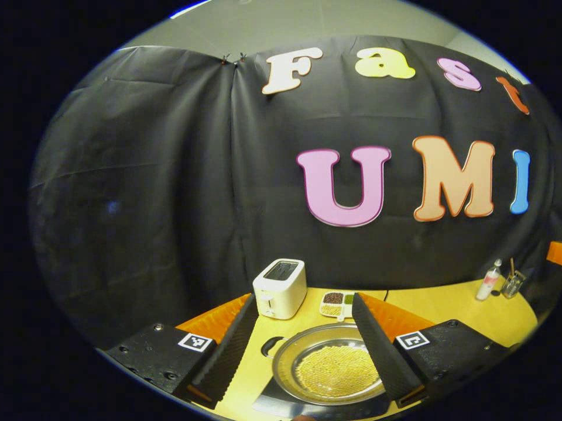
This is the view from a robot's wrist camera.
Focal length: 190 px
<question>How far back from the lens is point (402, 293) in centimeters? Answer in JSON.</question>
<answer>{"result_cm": 51}</answer>
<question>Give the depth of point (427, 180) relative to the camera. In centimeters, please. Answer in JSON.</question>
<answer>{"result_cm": 44}</answer>
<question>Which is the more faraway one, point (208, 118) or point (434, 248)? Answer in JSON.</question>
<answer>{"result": "point (208, 118)"}</answer>
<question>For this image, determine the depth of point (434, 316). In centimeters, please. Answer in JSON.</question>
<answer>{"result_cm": 34}</answer>
